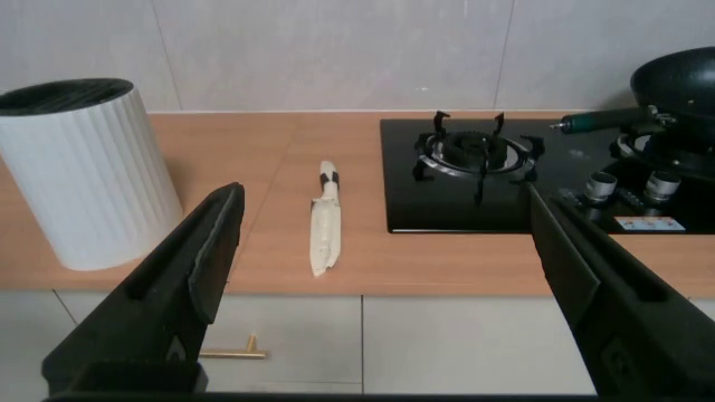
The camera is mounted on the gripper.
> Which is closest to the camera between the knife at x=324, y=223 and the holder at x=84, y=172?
holder
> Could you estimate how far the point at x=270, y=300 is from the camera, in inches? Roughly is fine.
19
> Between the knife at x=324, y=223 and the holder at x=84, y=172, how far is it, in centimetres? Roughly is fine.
29
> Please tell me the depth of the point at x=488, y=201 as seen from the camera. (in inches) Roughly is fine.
23
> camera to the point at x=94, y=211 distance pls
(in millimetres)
412
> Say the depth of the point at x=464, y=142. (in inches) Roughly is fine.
28
